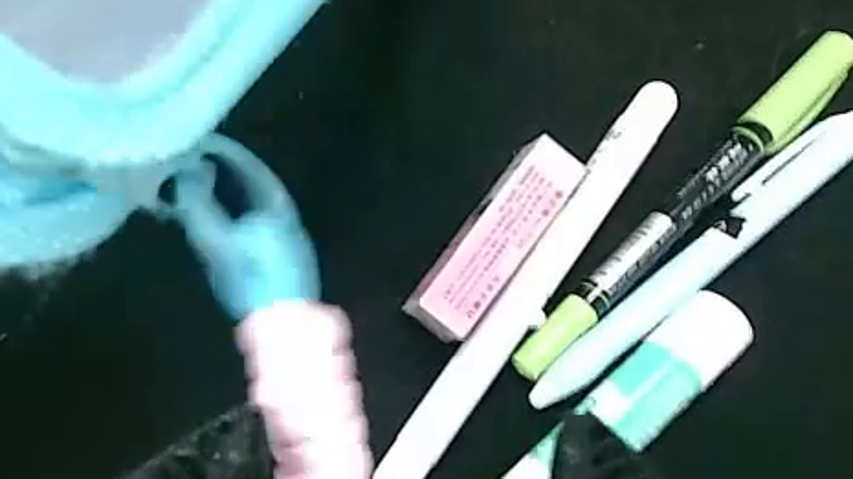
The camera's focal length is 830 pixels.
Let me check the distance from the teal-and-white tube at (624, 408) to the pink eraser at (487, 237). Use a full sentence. In the real scene, the teal-and-white tube and the pink eraser are separated by 5.9 cm, point to point.
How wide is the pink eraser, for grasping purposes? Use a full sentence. The breadth of the pink eraser is about 1.8 cm.
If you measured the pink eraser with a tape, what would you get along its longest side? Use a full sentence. At full length, the pink eraser measures close to 6.1 cm.
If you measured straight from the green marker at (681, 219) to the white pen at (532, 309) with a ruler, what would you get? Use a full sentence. The straight-line distance between the green marker and the white pen is 5.3 cm.
